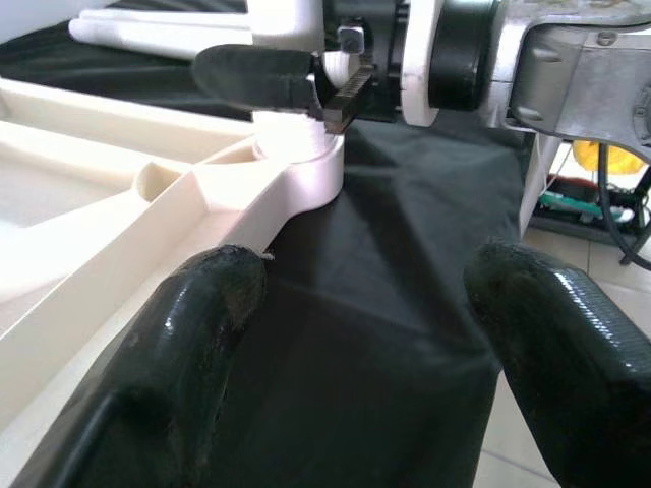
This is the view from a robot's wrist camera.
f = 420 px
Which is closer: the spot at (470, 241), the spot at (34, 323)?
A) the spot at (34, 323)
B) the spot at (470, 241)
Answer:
A
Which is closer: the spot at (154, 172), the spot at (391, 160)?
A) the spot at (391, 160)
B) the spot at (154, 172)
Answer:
B
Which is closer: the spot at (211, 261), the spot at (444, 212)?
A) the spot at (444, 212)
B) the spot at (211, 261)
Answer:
B
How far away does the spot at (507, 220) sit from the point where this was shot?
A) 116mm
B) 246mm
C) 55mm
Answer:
B
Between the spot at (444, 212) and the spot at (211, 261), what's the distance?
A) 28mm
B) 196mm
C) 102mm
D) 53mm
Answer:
B
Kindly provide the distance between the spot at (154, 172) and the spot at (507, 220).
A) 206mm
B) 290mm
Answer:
A
